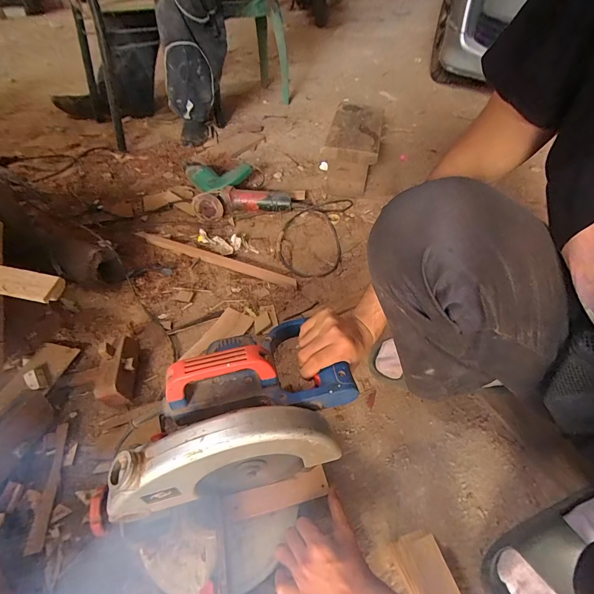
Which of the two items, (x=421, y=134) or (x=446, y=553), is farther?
(x=421, y=134)

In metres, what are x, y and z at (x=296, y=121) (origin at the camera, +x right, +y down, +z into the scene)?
(-0.001, -0.745, 1.470)

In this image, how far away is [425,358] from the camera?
0.47 meters

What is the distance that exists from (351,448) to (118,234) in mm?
834

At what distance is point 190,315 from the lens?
0.78 metres

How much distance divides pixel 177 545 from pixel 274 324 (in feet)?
1.38

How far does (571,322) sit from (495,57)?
269 millimetres

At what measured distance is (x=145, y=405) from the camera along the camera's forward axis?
0.62m

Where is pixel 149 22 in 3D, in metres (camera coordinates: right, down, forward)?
(-0.493, -0.917, 1.151)

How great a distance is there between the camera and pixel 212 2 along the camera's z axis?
1106 mm

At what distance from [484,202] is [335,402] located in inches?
11.02

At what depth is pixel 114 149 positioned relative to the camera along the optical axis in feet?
4.33

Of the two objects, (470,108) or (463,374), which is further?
(470,108)

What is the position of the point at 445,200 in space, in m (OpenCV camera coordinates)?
(0.117, -0.076, 0.273)

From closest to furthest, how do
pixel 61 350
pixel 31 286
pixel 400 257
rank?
1. pixel 400 257
2. pixel 31 286
3. pixel 61 350

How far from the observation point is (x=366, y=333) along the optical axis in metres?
0.51

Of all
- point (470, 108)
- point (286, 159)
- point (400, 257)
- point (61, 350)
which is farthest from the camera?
point (470, 108)

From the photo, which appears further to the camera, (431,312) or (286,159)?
(286,159)

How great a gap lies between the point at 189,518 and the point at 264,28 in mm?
2018

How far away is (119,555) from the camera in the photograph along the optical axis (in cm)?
47.9

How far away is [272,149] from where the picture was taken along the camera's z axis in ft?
4.27

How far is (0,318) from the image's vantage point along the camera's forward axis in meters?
0.60

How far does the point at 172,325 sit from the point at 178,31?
1.05 meters
